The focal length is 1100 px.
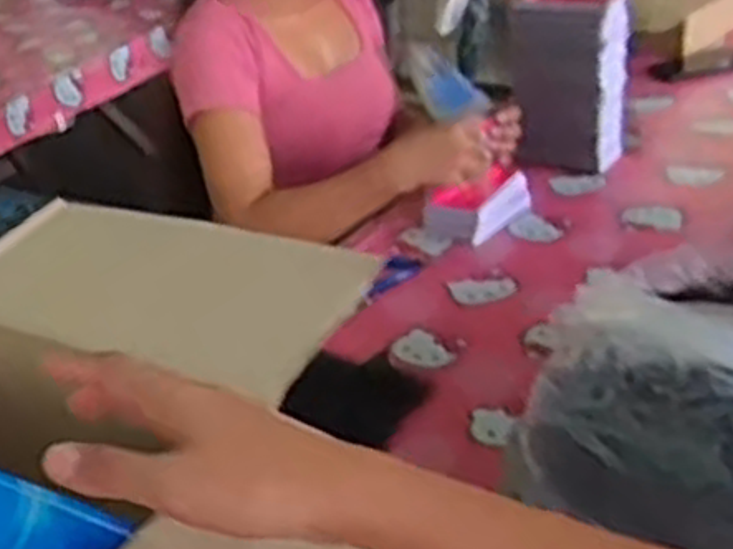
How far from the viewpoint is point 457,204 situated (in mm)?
1421

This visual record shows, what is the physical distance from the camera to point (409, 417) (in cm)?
112.3

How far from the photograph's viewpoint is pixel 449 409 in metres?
1.11

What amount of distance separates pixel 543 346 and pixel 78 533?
0.77 m

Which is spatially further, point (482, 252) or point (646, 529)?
point (482, 252)

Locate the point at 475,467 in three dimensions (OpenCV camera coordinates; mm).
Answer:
(108, 192, 1094)

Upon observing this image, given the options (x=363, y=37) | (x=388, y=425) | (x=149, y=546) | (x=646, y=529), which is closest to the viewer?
(x=149, y=546)

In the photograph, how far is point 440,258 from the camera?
143.0cm

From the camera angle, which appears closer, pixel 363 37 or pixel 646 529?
pixel 646 529

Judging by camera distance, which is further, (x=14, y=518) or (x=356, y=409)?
(x=356, y=409)

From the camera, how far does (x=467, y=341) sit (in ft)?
4.24

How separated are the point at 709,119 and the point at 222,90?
90.0cm

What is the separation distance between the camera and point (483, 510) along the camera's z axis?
40.9cm

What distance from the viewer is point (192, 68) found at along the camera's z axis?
56.95 inches

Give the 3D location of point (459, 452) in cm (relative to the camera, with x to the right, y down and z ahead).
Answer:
(9.2, 17.9, 110.2)

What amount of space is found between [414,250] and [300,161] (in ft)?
0.70

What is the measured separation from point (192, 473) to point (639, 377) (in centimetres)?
50.5

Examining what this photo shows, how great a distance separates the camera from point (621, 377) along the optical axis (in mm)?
860

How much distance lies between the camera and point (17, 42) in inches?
104.72

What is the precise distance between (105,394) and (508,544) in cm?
19.4

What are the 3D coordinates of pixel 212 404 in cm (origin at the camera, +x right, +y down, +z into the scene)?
(-6.3, 5.3, 44.1)

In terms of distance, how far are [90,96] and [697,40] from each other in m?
1.23

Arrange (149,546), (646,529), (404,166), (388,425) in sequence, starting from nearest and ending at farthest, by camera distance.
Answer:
(149,546)
(646,529)
(388,425)
(404,166)
